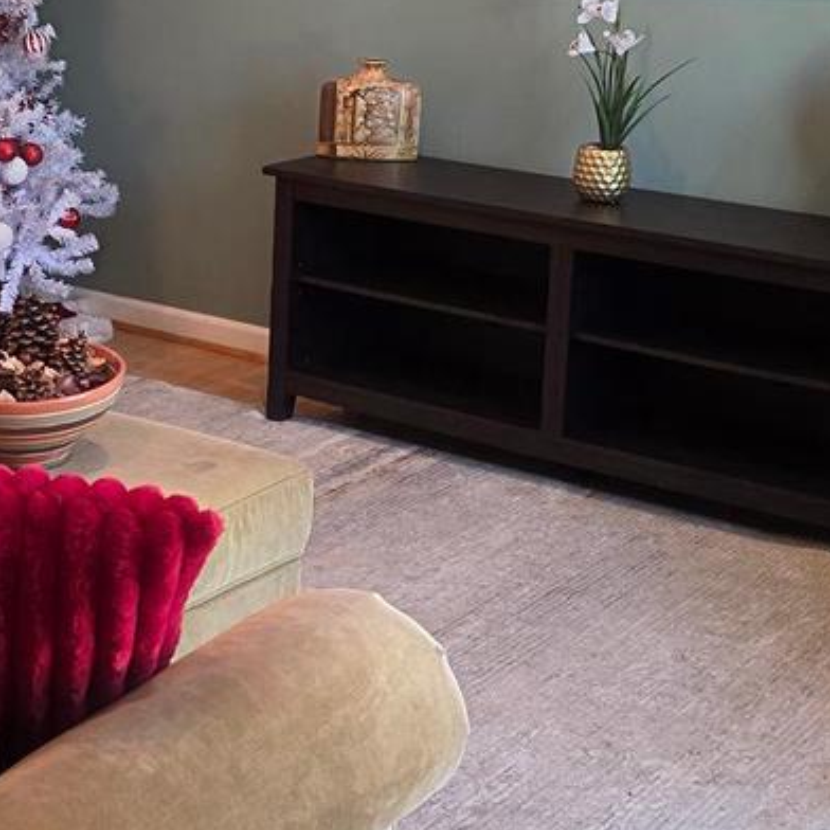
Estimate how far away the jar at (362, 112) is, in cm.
488.4
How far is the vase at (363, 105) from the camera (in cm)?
488.4
